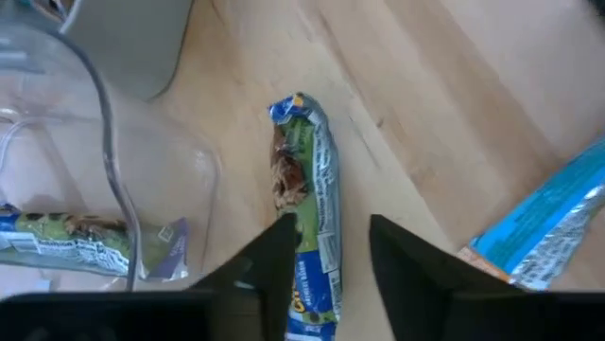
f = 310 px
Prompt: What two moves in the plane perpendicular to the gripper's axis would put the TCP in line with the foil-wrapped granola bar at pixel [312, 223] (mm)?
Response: 7 to the left / 21 down

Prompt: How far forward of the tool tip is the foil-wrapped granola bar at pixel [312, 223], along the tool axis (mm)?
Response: 41

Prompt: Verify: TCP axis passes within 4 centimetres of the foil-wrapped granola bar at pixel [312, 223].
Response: Yes

